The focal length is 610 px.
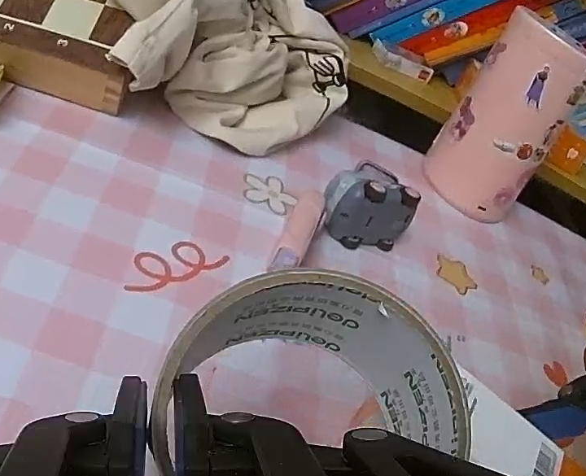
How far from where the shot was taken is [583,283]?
50.6 cm

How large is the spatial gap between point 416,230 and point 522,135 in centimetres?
11.5

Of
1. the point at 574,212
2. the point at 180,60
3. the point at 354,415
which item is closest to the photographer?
the point at 354,415

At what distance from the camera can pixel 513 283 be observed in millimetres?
445

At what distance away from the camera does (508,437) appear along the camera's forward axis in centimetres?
22.9

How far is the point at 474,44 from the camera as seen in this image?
22.05 inches

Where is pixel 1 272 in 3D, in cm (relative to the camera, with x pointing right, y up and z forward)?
(-13.0, -1.6, 25.1)

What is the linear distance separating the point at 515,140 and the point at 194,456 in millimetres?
411

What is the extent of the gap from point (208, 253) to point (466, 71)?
0.380 metres

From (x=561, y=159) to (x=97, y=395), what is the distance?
509 millimetres

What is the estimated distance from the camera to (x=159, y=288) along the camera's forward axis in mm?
287

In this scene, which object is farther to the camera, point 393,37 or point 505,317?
point 393,37

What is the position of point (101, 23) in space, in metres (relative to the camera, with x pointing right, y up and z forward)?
(-0.113, 0.133, 0.344)

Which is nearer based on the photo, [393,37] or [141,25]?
[141,25]

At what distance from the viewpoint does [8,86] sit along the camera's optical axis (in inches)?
13.69

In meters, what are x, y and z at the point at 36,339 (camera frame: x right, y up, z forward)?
(-0.106, -0.043, 0.236)

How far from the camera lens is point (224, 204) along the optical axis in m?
0.358

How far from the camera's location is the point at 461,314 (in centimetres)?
38.5

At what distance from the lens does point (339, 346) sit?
17.7cm

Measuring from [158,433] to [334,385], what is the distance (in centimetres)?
18.2

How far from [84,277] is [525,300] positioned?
32.1 cm

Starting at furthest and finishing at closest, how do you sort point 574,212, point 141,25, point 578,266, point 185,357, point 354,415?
1. point 574,212
2. point 578,266
3. point 141,25
4. point 354,415
5. point 185,357

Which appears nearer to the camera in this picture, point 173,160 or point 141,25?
point 141,25
